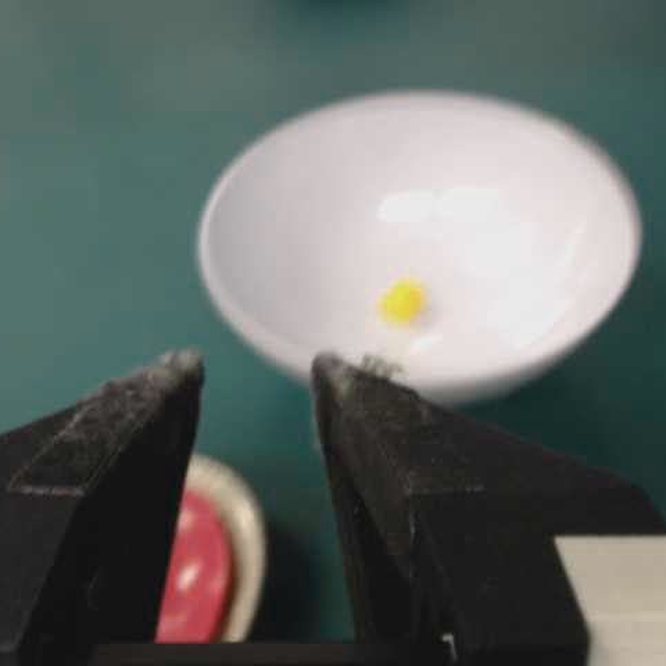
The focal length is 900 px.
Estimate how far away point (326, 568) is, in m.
0.311
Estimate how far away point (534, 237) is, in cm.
36.1
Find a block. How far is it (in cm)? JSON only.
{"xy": [401, 300], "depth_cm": 35.2}
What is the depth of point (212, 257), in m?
0.325
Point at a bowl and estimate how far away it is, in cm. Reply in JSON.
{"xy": [290, 236], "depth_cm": 37.3}
